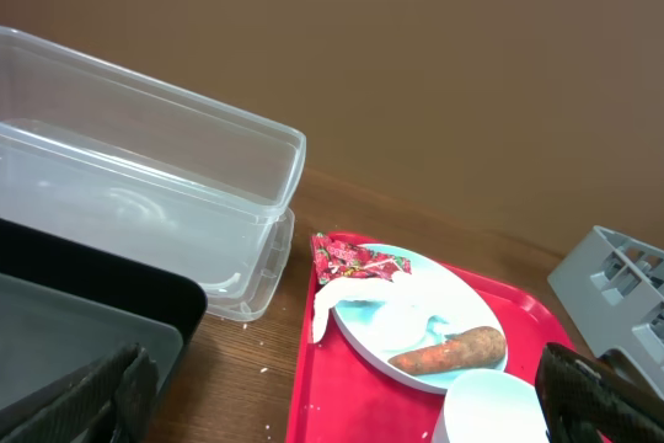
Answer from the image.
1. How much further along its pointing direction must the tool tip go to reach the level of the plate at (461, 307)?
0.271 m
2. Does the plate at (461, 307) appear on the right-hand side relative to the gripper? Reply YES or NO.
YES
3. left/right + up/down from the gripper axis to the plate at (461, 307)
right by 0.122 m, down by 0.195 m
